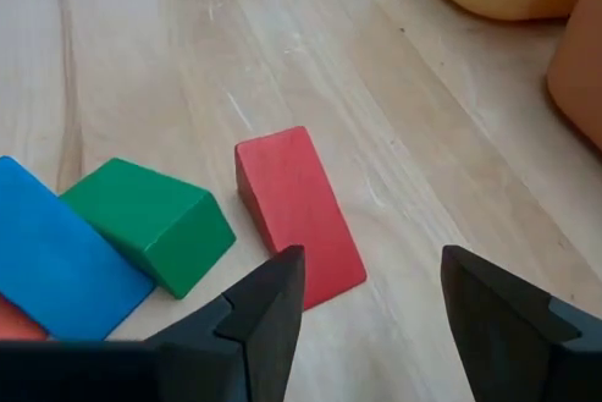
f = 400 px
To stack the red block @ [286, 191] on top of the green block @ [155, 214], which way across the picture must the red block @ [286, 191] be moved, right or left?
left
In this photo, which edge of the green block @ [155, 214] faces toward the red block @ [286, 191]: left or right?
right
